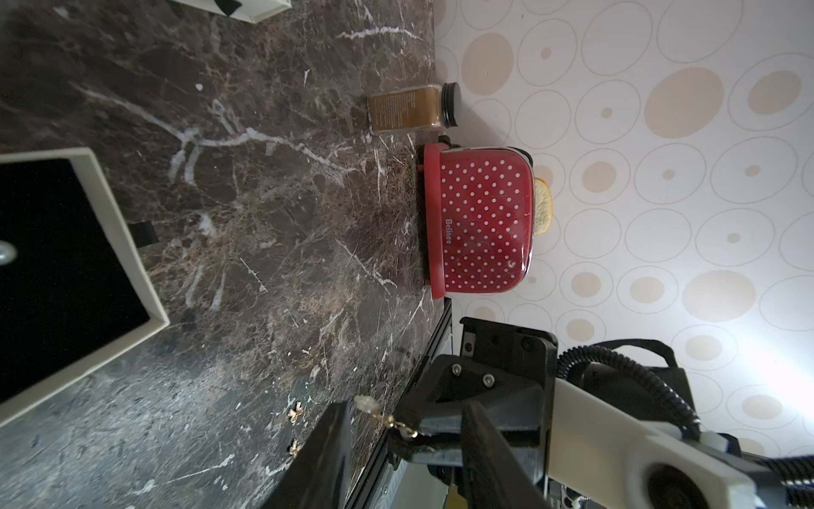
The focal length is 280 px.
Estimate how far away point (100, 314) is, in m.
0.121
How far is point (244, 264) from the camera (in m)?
0.203
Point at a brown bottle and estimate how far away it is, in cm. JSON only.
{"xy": [419, 108], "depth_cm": 31.7}
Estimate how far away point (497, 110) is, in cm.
61.6
